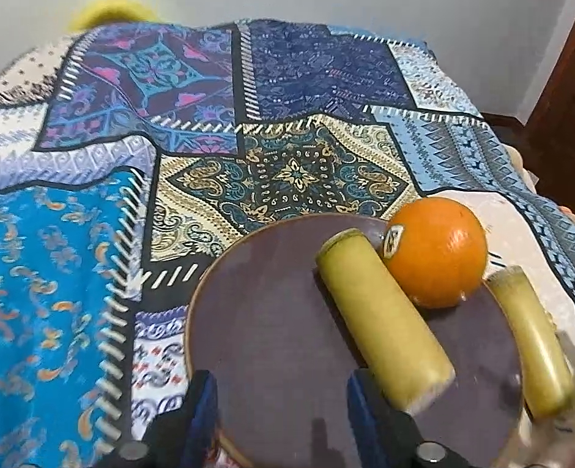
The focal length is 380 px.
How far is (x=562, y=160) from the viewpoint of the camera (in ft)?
5.295

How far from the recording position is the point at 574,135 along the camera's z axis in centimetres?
151.8

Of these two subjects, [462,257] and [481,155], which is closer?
[462,257]

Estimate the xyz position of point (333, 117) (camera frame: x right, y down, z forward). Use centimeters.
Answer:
(4.7, -12.2, 37.9)

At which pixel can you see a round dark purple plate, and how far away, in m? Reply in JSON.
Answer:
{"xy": [278, 354], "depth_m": 0.189}

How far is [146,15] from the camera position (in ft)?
3.147

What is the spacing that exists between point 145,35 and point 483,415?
0.514 metres

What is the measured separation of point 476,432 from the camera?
0.528ft

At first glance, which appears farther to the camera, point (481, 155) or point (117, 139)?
point (481, 155)

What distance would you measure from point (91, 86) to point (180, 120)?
100 millimetres

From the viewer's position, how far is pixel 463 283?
196mm

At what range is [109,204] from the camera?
0.236 m

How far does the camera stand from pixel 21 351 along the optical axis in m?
0.162

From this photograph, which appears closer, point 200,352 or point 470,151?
point 200,352

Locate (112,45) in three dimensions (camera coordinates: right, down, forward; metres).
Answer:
(-0.202, -0.230, 0.372)

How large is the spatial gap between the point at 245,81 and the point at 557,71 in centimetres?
202.9

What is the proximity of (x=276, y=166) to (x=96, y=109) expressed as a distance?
17.5 cm

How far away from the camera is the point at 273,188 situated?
30.3 cm
